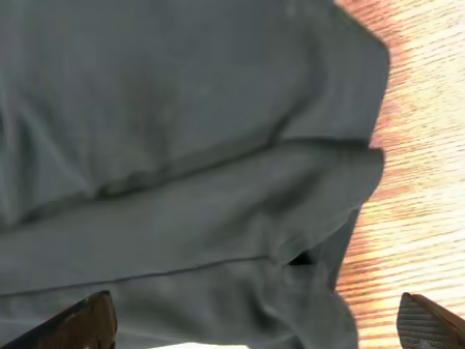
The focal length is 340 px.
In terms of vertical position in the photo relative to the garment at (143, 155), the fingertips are further down.
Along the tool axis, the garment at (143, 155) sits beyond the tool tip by 10 centimetres.
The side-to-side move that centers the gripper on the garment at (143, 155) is 7 centimetres left.
